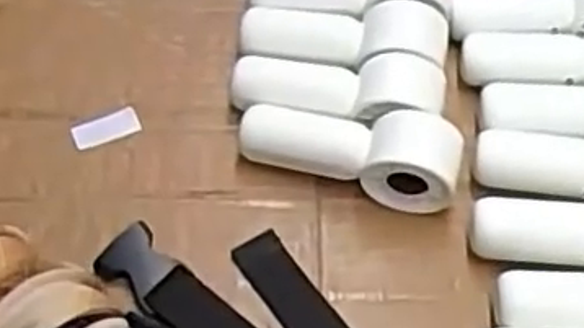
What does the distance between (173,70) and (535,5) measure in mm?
203

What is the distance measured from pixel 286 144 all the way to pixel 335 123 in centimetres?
2.7

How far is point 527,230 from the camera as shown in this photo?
483 millimetres

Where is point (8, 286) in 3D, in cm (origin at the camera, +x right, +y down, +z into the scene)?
(-10.5, 4.5, 36.3)

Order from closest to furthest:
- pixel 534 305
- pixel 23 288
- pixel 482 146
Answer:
pixel 23 288 < pixel 534 305 < pixel 482 146

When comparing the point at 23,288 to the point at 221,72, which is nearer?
the point at 23,288

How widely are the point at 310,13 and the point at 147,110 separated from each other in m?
0.103

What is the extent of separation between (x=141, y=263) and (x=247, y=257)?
5.4 cm

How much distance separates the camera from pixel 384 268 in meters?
0.492

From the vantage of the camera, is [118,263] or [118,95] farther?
[118,95]

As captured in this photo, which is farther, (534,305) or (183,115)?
(183,115)

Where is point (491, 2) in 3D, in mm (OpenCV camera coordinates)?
(111, -90, 547)

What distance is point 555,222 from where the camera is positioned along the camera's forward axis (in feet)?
1.586

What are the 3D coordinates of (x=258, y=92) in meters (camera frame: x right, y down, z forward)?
(-0.018, -0.037, 0.509)

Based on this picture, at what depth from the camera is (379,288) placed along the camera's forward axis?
48.6 centimetres

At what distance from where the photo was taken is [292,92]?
50.9cm

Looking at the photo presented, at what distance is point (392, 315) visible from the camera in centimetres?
47.7

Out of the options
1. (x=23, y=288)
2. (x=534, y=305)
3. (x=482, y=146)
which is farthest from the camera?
(x=482, y=146)

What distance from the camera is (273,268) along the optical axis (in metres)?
0.487

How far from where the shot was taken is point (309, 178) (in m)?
0.514

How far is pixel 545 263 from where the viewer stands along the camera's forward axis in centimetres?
47.8

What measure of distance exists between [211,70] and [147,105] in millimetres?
42

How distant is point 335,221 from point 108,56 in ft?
0.512
